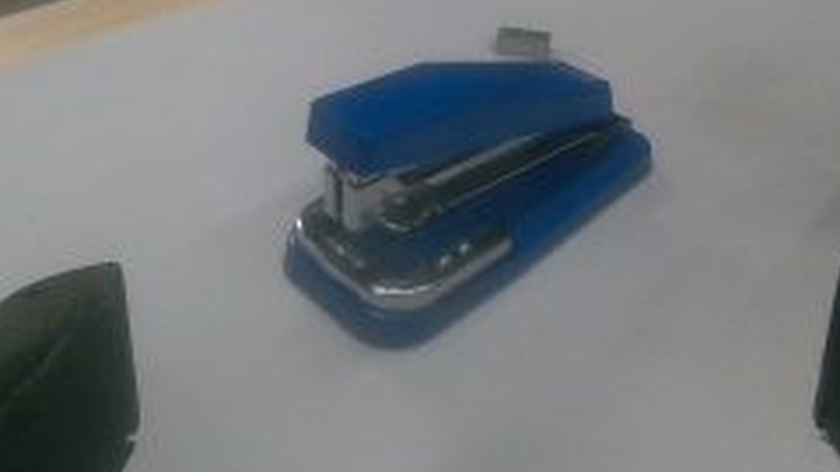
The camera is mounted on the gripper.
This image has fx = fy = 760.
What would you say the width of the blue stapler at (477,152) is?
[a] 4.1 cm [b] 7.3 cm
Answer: [b]
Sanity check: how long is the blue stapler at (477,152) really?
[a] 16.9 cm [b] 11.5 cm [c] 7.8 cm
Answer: [b]
